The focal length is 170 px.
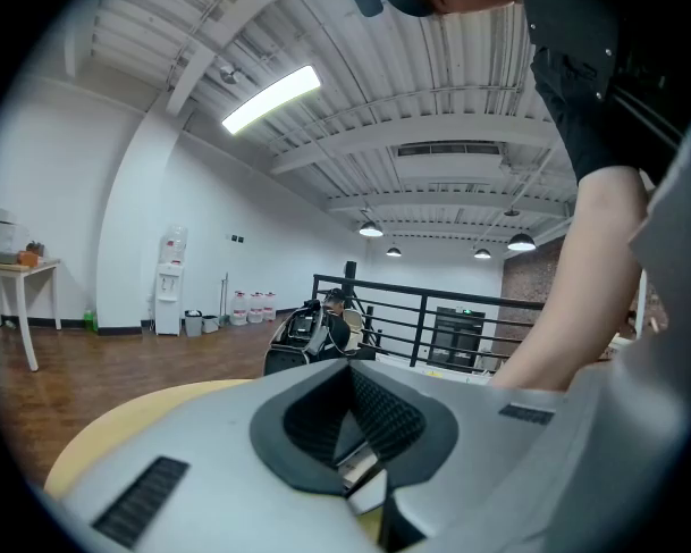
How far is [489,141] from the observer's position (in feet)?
6.222

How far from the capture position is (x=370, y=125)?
2.381 metres

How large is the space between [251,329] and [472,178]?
5492mm

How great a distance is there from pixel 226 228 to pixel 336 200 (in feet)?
11.780

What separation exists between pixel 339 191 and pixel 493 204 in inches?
173.03

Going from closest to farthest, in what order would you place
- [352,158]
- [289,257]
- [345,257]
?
[352,158] → [289,257] → [345,257]

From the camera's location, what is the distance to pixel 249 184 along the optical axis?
3.270 meters

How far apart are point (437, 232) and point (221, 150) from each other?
6.601m

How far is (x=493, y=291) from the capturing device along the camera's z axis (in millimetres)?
4957

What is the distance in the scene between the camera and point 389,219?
20.053 feet

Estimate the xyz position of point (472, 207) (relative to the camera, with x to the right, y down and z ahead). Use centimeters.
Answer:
(332.9, -181.6, 368.8)

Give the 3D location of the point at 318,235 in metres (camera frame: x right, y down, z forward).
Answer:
(-0.878, -1.315, 5.395)

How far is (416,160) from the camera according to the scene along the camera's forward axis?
8.614 ft

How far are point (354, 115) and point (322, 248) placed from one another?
3.897 m

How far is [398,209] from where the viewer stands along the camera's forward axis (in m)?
5.281

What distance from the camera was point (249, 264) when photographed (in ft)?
11.753

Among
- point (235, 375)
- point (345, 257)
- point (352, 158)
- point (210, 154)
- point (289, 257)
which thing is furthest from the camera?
point (345, 257)

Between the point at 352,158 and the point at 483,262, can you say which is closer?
the point at 352,158

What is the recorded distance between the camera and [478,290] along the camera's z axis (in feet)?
16.915

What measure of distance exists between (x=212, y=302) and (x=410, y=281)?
5.703m

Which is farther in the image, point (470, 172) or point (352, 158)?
point (352, 158)

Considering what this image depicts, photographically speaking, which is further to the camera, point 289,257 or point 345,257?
point 345,257

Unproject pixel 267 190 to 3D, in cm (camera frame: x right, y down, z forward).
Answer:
(-190.2, -207.9, 369.3)
